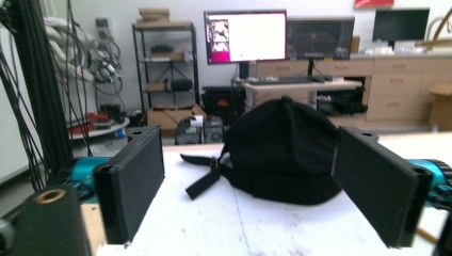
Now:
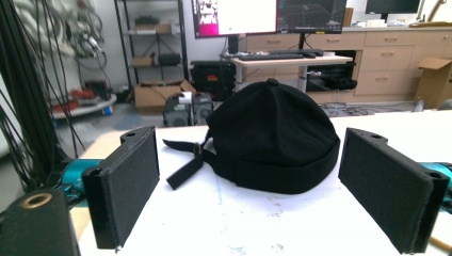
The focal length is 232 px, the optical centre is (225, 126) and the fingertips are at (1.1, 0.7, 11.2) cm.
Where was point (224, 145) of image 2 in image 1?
[241, 158]
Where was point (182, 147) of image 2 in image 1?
[199, 161]
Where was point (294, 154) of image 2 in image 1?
[310, 165]
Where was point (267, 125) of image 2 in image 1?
[282, 138]
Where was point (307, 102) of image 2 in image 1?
[320, 118]
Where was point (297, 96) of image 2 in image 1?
[310, 112]
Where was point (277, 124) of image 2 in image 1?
[292, 137]
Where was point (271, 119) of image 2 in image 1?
[286, 133]
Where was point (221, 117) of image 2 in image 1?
[238, 132]
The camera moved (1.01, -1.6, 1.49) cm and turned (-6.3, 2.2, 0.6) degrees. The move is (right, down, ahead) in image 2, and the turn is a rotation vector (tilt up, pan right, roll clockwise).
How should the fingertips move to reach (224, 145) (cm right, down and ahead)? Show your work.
In image 1: (241, 158)
Lens distortion: small
Corrected for the turn = (241, 158) rotated by (6.3, -2.2, -0.6) degrees = (232, 132)
Shift in y = 132 − 145 = -13 px
Pixels from centre = 132 − 126 = 6 px
Depth = (focal length × move down − pixels from centre × move ahead) / shift = (232 × (-1.6) − 6 × 1.49) / (-13) = (-371.2 − 8.94) / (-13) = -380.14 / (-13) = 29.2 cm
Right of the camera = (x − centre x) × depth / focal length = (224 − 225) × 29.2 / 232 = -0.1 cm
Down from the camera = (y − centre y) × depth / focal length = (145 − 126) × 29.2 / 232 = 2.4 cm
Offset = (right, down, depth) − fingertips = (-0.1, 2.4, 29.2) − (1.1, 0.7, 11.2) = (-1.2, 1.7, 18.0) cm
Would closing now pinch that exact spot? no
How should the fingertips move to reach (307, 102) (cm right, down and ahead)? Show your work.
In image 1: (320, 118)
Lens distortion: small
Corrected for the turn = (320, 118) rotated by (6.3, -2.2, -0.6) degrees = (310, 92)
Shift in y = 92 − 102 = -10 px
Pixels from centre = 92 − 126 = -34 px
Depth = (focal length × move down − pixels from centre × move ahead) / shift = (232 × (-1.6) − (-34) × 1.49) / (-10) = (-371.2 − (-50.66)) / (-10) = -320.54 / (-10) = 32.1 cm
Right of the camera = (x − centre x) × depth / focal length = (307 − 225) × 32.1 / 232 = 11.3 cm
Down from the camera = (y − centre y) × depth / focal length = (102 − 126) × 32.1 / 232 = -3.3 cm
Offset = (right, down, depth) − fingertips = (11.3, -3.3, 32.1) − (1.1, 0.7, 11.2) = (10.2, -4.0, 20.9) cm
Would closing now pinch that exact spot? no
